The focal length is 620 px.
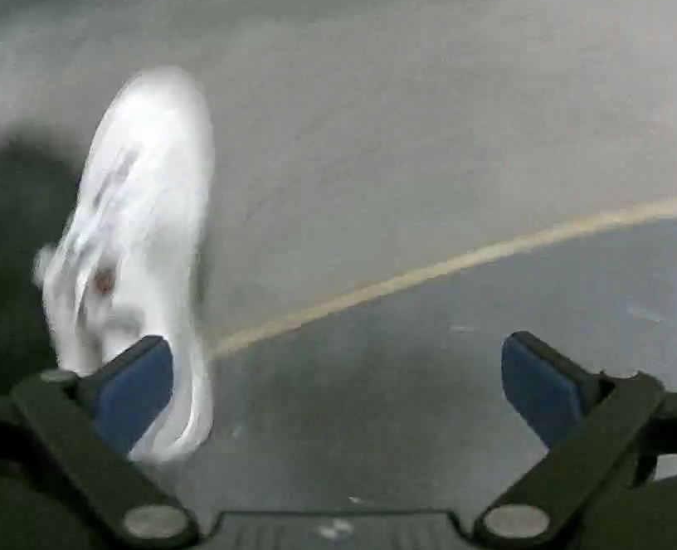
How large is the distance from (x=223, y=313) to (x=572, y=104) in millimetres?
295

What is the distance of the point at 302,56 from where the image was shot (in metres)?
0.463

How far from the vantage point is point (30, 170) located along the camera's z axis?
0.438m

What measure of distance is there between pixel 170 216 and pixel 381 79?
18.6cm

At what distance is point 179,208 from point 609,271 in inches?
11.84

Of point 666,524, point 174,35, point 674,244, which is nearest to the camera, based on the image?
point 666,524

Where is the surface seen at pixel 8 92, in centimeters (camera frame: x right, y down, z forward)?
(-30.7, -16.2, 49.8)

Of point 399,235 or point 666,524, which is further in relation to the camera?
point 399,235

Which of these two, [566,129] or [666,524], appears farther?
[566,129]

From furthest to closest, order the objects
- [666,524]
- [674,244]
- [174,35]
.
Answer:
[174,35]
[674,244]
[666,524]

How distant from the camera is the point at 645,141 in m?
0.409

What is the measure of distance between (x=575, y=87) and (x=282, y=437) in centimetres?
32.9

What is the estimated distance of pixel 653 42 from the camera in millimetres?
424

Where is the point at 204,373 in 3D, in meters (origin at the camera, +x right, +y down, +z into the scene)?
(-0.092, 0.069, 0.416)

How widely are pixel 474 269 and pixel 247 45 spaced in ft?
0.832

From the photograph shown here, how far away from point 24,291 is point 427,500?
312 mm

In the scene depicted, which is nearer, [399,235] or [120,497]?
[120,497]

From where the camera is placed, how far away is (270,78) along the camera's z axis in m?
0.462

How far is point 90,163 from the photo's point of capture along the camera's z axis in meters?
0.430

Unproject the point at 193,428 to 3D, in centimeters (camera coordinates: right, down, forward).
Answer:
(-9.8, 10.6, 40.6)

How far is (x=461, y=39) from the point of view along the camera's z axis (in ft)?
1.470

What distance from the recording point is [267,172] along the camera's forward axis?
0.445 m

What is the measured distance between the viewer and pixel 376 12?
463mm
